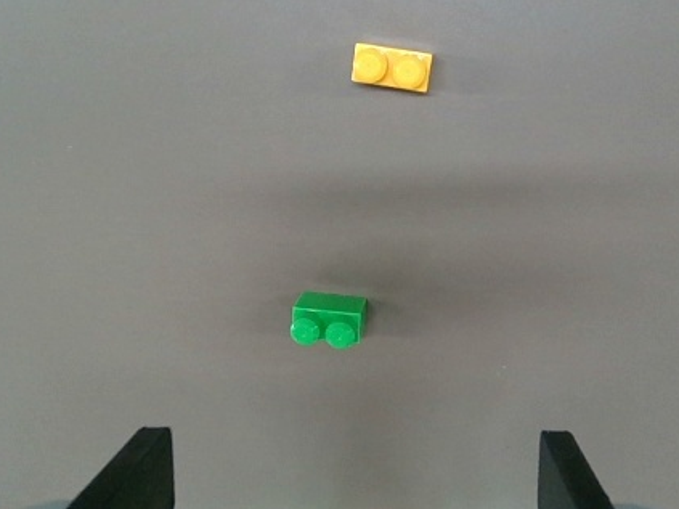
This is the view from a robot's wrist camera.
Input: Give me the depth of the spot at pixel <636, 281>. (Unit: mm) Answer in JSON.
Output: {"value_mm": 548}
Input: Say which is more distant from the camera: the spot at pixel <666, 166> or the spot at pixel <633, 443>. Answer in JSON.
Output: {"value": "spot at pixel <633, 443>"}
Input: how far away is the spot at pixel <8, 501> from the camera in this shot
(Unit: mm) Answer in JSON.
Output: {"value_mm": 751}
